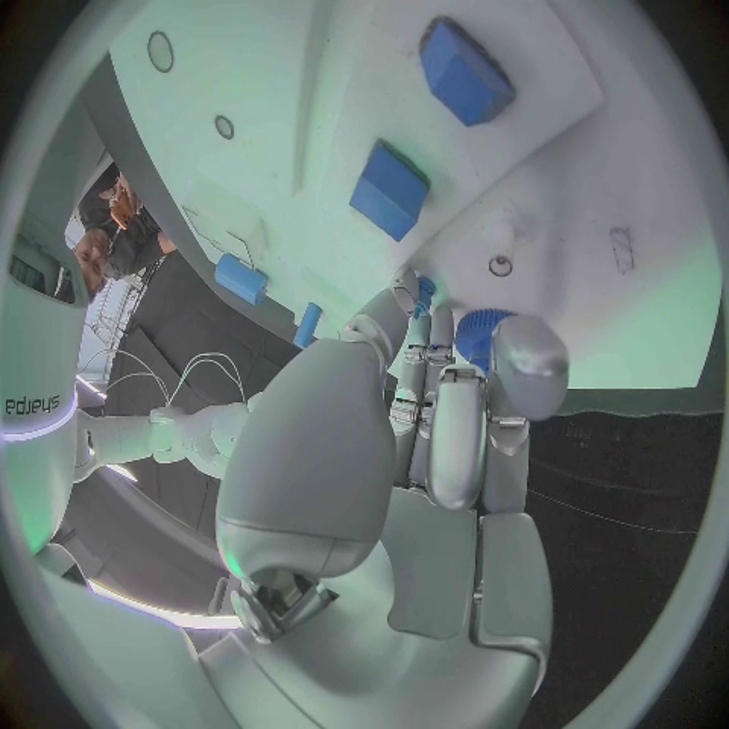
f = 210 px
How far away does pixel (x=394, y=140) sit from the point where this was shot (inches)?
2.1
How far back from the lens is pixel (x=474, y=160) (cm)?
4.7
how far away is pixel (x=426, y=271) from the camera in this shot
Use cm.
10.8
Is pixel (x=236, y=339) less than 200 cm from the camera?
Yes.
